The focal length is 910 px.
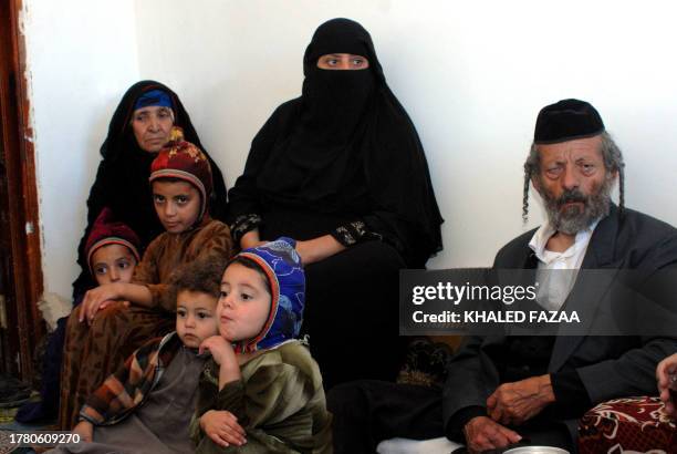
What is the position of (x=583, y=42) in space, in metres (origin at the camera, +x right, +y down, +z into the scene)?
(0.91, -0.68, 3.35)

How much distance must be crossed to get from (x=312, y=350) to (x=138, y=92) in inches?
75.1

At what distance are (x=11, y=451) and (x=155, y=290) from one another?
30.8 inches

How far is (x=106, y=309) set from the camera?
11.4 ft

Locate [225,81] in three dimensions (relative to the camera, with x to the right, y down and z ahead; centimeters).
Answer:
(-60, -77, 477)

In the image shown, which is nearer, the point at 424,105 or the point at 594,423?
the point at 594,423

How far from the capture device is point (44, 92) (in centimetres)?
480

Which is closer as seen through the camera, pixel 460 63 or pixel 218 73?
pixel 460 63

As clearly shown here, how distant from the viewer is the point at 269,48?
452 centimetres

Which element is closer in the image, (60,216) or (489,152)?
(489,152)

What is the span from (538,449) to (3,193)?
365 cm

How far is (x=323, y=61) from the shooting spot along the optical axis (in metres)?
3.79

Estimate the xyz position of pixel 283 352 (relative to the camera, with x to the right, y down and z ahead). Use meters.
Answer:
(-0.16, 0.36, 2.59)

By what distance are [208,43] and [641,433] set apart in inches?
132

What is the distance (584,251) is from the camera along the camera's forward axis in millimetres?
2820

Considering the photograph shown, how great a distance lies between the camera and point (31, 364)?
4930 mm

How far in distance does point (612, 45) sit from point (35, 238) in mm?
3112

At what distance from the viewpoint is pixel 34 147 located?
4.79m

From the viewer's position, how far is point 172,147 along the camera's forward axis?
3857mm

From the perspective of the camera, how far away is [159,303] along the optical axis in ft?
11.5

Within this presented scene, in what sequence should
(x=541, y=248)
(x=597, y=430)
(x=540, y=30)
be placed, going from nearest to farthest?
(x=597, y=430) → (x=541, y=248) → (x=540, y=30)

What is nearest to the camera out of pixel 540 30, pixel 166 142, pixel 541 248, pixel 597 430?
pixel 597 430

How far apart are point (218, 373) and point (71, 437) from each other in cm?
56
